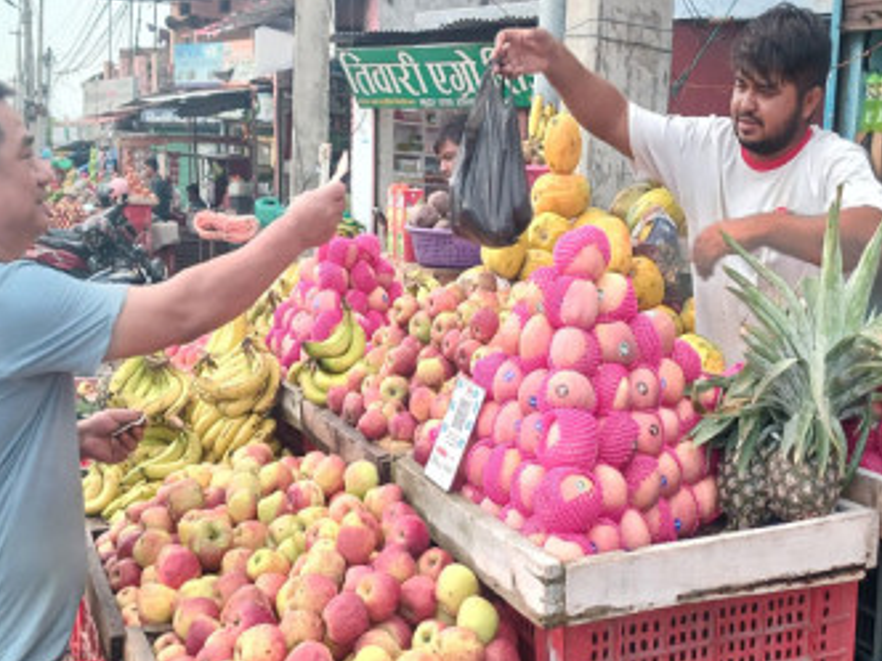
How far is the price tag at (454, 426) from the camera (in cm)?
266.2
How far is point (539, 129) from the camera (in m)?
5.570
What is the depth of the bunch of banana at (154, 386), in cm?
461.3
